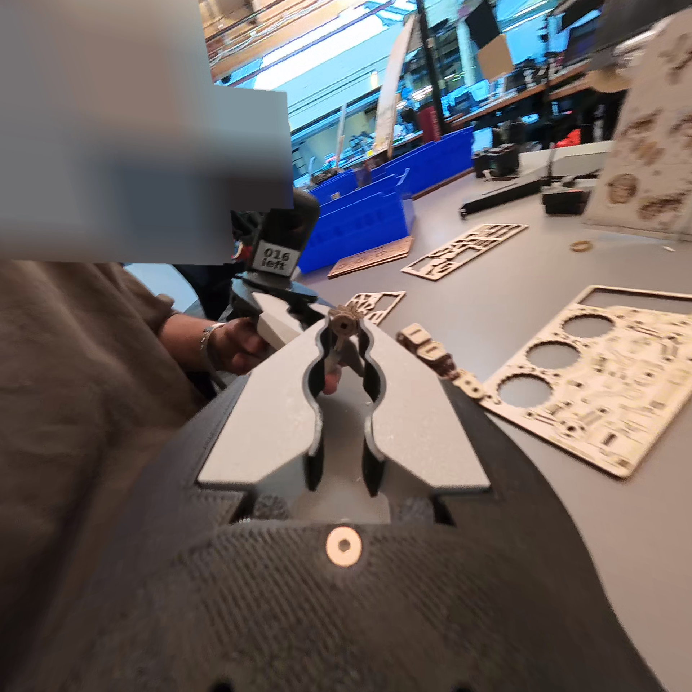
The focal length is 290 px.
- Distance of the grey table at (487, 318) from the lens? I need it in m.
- 0.288 meters
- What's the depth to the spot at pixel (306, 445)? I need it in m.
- 0.072 meters
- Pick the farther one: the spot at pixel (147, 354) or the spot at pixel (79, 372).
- the spot at pixel (147, 354)
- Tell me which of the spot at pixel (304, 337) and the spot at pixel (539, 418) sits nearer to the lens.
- the spot at pixel (304, 337)
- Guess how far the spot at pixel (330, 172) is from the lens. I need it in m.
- 2.224 meters
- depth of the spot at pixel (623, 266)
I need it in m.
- 0.269 meters
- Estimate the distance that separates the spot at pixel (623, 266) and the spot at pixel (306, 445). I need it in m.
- 0.346 meters
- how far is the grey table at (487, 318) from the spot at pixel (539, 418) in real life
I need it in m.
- 0.129 meters
